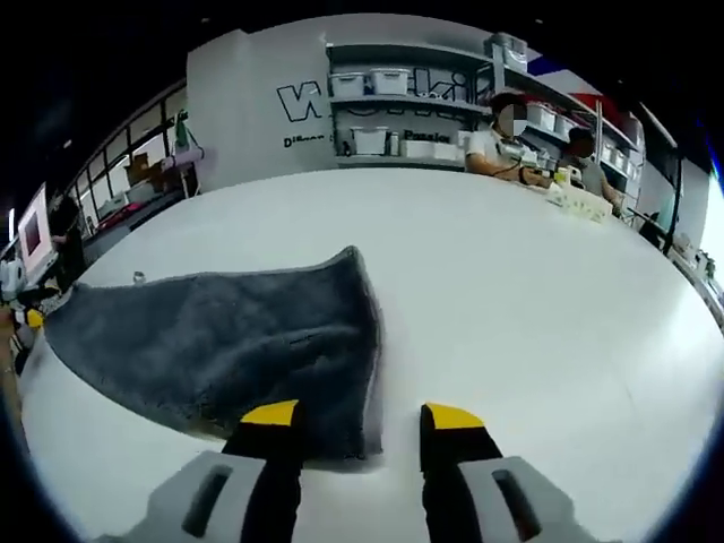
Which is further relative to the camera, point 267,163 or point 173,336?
point 267,163

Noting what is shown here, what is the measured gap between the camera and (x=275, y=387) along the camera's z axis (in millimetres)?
119

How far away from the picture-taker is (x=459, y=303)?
19.7cm

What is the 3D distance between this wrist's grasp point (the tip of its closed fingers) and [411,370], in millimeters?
28

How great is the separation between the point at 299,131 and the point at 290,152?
249 mm

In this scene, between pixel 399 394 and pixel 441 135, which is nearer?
pixel 399 394

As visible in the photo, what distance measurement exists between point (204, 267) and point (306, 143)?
7.985 ft

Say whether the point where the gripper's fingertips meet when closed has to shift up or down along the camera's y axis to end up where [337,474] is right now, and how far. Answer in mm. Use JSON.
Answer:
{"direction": "down", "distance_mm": 38}

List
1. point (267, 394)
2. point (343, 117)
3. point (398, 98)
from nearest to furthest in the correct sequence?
point (267, 394) → point (398, 98) → point (343, 117)

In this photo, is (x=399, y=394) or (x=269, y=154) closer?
(x=399, y=394)

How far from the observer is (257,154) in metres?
2.070

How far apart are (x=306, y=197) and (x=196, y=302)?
16.27 inches

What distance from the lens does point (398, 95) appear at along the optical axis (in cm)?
137.5

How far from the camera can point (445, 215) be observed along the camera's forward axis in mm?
379

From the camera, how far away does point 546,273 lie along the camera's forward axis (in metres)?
0.230

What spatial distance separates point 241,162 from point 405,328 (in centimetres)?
271.5

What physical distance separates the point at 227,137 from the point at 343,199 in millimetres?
2440

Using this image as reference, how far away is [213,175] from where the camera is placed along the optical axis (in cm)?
203.1

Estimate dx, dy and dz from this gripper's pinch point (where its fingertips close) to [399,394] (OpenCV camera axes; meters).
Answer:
(0.011, 0.007, 0.005)

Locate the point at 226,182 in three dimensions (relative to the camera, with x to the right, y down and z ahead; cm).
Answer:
(-150.5, -119.6, 212.2)

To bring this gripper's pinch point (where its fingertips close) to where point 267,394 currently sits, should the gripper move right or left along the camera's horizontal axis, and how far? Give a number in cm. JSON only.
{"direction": "left", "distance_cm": 6.5}

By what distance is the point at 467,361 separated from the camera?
0.148 m

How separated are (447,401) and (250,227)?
398 millimetres

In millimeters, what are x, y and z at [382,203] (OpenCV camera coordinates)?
(39, -172, 443)

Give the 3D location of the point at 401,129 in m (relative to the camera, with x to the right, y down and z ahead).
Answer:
(0.398, -1.688, 2.052)

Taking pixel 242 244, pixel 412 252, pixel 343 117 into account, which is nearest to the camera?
pixel 412 252

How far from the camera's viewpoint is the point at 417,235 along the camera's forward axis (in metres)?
0.311
